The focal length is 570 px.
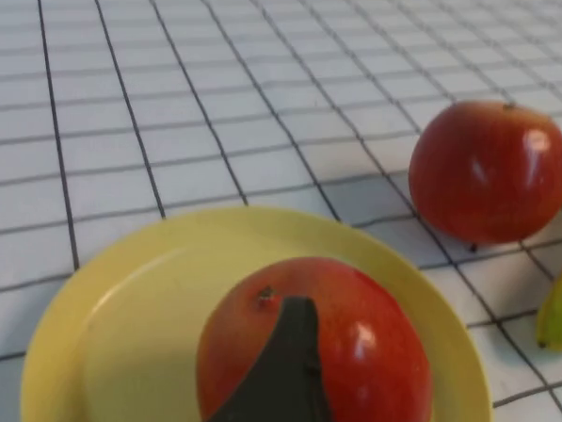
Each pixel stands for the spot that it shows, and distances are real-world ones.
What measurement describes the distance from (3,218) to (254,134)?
0.165 m

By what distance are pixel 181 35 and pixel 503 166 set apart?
320 mm

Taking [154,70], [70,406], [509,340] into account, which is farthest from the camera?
[154,70]

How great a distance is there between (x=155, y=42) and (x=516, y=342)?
1.182 ft

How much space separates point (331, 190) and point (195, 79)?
0.520 ft

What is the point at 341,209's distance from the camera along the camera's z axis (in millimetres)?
336

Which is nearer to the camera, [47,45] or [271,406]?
[271,406]

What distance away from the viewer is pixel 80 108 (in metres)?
0.397

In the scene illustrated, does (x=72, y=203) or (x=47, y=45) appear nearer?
(x=72, y=203)

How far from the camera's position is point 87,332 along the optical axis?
0.253 m

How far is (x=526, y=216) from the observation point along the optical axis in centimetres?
27.5

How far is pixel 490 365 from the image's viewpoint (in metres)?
0.258

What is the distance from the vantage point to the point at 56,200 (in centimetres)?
32.2

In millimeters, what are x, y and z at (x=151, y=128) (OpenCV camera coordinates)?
(-88, -56, 385)

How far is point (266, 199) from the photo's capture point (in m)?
0.339

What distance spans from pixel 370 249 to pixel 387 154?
4.49 inches

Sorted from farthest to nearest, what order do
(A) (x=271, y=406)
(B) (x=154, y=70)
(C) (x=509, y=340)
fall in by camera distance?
(B) (x=154, y=70)
(C) (x=509, y=340)
(A) (x=271, y=406)

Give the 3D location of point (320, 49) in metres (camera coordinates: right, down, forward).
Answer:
(0.034, -0.138, 0.489)

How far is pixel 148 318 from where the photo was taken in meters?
0.264

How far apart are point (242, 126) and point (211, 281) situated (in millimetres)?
147

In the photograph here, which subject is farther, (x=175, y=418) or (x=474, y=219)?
(x=474, y=219)

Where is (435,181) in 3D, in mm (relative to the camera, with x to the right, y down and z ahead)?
(76, -15, 283)

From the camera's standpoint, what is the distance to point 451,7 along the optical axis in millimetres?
574
